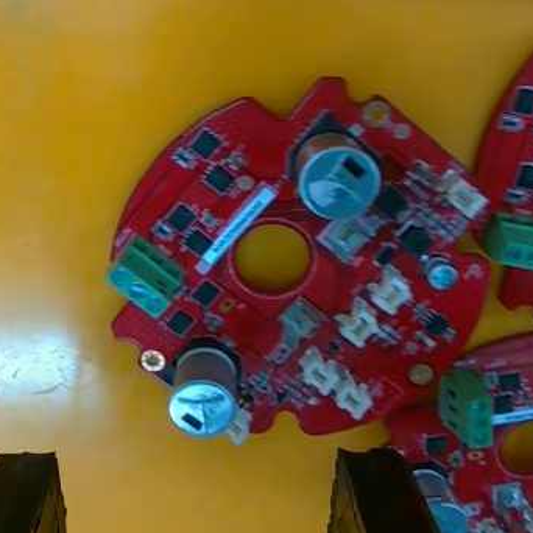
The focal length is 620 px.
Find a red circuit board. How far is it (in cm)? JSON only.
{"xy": [248, 153], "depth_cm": 14.4}
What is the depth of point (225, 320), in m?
0.157
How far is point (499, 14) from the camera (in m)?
0.138
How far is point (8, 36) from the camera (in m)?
0.135
